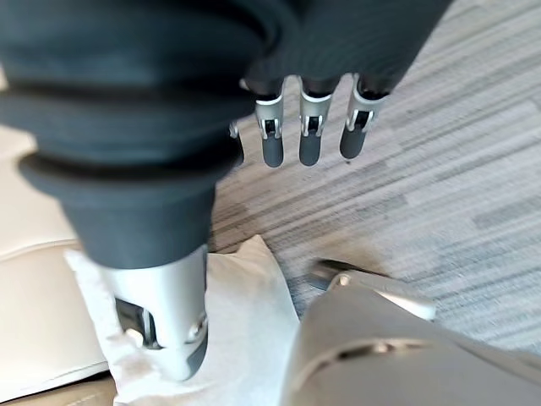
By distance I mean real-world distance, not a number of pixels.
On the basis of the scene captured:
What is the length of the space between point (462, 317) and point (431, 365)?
0.53m

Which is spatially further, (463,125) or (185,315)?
(463,125)

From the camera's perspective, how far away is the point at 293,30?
0.199 ft

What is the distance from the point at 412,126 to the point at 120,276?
677 mm

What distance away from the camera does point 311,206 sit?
2.086ft

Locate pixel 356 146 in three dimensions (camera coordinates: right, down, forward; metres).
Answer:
(0.064, -0.046, 0.175)

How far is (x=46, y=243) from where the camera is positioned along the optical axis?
39.5cm

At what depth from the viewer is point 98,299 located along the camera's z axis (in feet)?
1.20

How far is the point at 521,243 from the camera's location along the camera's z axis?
494 millimetres

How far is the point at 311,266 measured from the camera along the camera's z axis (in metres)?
0.61

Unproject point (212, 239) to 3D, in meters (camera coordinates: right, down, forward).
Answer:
(-0.122, 0.062, 0.711)

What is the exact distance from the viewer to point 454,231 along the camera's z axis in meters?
0.53

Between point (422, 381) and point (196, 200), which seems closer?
point (196, 200)

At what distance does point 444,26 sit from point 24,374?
1.01m

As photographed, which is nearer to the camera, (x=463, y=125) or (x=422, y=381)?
(x=422, y=381)

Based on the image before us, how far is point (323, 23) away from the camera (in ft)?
0.20

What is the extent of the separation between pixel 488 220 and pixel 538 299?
158 millimetres

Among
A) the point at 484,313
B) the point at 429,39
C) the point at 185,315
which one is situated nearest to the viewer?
the point at 185,315

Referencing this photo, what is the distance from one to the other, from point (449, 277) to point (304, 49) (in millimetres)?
601

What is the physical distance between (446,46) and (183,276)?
31.28 inches

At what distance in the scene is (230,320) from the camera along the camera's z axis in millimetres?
402

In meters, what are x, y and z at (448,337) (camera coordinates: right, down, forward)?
(0.098, 0.062, 0.138)

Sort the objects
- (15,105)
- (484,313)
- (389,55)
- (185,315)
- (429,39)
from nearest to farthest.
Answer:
(15,105) < (389,55) < (185,315) < (484,313) < (429,39)
